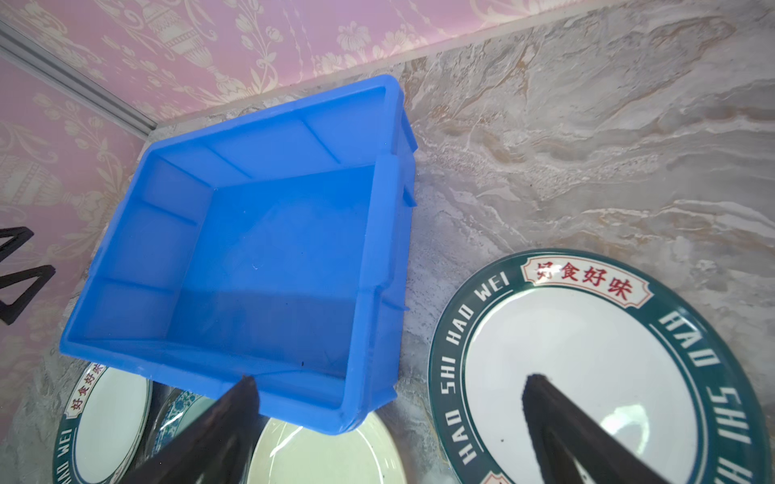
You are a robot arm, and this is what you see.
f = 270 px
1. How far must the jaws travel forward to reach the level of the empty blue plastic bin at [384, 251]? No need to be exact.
It's 9 cm.
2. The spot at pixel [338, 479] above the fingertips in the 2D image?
No.
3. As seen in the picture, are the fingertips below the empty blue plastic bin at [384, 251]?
Yes.
